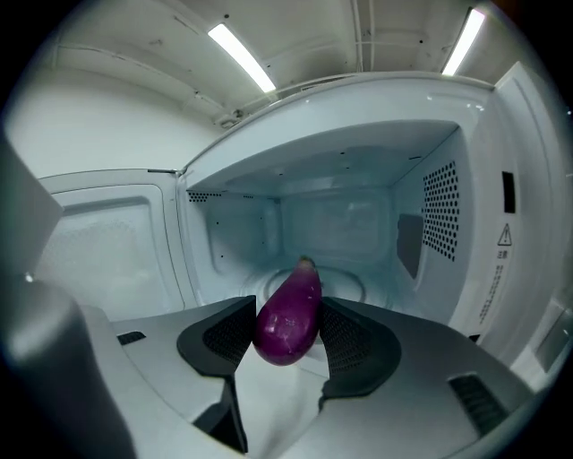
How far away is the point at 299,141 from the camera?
78mm

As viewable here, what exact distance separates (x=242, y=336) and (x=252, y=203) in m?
0.273

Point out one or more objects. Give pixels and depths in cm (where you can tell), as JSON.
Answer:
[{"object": "purple eggplant", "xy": [289, 318], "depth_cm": 7.6}, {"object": "glass turntable", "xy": [349, 286]}]

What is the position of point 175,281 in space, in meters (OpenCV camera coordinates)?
(-0.166, 0.075, 0.157)

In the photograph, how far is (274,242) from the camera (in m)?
0.383

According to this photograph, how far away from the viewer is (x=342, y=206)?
1.032 ft

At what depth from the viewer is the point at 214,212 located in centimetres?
21.8

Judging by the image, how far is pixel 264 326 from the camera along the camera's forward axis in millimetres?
75

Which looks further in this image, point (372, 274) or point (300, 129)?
point (372, 274)

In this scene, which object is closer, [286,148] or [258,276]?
[286,148]

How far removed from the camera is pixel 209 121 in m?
1.983

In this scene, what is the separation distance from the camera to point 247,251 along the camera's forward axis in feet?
0.983

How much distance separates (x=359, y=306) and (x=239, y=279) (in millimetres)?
242

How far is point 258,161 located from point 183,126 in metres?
2.745

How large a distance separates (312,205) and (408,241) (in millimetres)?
244

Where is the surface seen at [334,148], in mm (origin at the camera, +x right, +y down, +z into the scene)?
(34, -60, 87)

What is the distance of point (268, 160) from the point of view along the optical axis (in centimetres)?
10.4

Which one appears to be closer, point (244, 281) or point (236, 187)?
point (236, 187)
